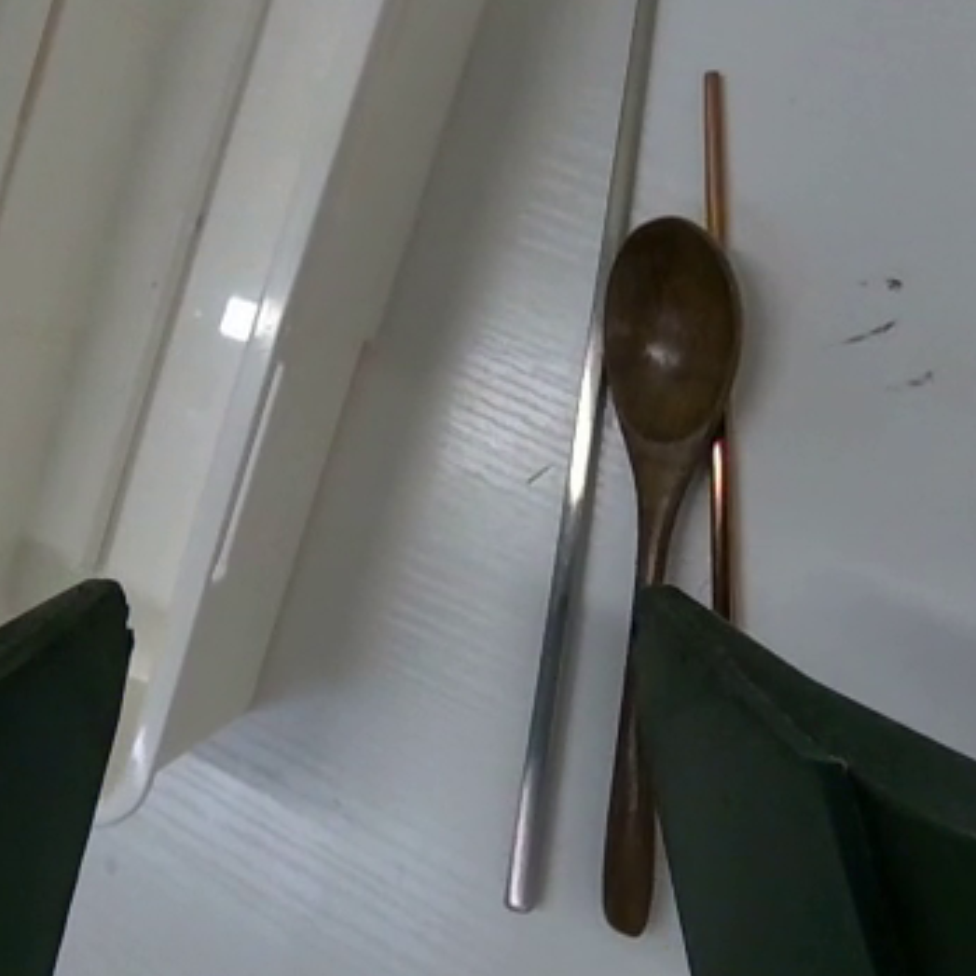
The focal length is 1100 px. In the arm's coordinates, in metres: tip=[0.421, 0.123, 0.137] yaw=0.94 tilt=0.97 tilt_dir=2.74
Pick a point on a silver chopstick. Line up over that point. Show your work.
Silver chopstick: at (577, 496)
Spot straight below the gripper: (555, 576)
Gap right in the picture ≈ 0.005 m
Gap up in the picture ≈ 0.019 m
Picture right, in the arm's axes = (cos(yaw), sin(yaw)) = (cos(0.94), sin(0.94)) = (0.590, 0.808)
Picture up, in the arm's axes = (-sin(yaw), cos(yaw)) = (-0.808, 0.590)
Move = gap right × picture right + gap up × picture up = 0.005 × (0.590, 0.808) + 0.019 × (-0.808, 0.590) = (-0.012, 0.015) m
Goal = tip + move = (0.421, 0.123) + (-0.012, 0.015) = (0.409, 0.138) m
Distance to move = √((-0.012)² + 0.015²) = 0.019 m
Lined up before the move (within 0.02 m)? 0.019 < 0.02, so yes
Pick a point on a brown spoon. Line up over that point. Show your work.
Brown spoon: at (669, 292)
Spot straight below the gripper: (555, 576)
Gap right in the picture ≈ 0.030 m
Gap up in the picture ≈ 0.061 m
Picture right, in the arm's axes = (cos(yaw), sin(yaw)) = (cos(0.94), sin(0.94)) = (0.590, 0.808)
Picture up, in the arm's axes = (-sin(yaw), cos(yaw)) = (-0.808, 0.590)
Move = gap right × picture right + gap up × picture up = 0.030 × (0.590, 0.808) + 0.061 × (-0.808, 0.590) = (-0.032, 0.060) m
Goal = tip + move = (0.421, 0.123) + (-0.032, 0.060) = (0.389, 0.183) m
Distance to move = √((-0.032)² + 0.060²) = 0.068 m
Lined up before the move (within 0.02 m)? 0.068 ≥ 0.02, so no
